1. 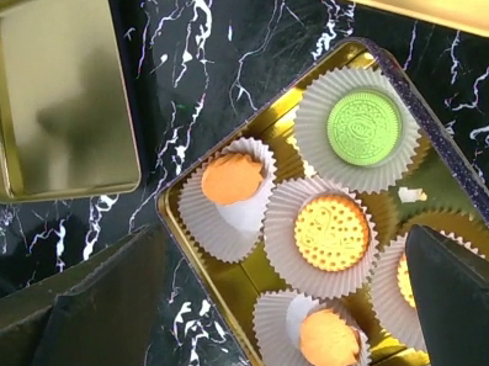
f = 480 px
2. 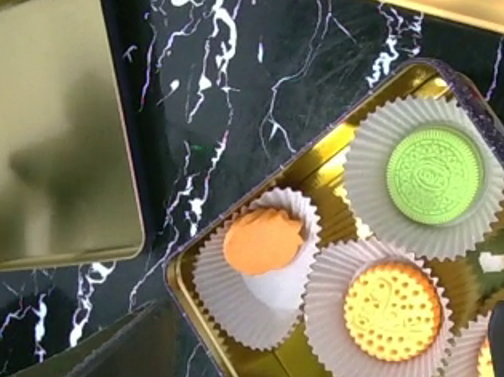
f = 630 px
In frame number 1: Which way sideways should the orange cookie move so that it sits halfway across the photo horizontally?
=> left
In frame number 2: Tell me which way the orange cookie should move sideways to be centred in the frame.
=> left
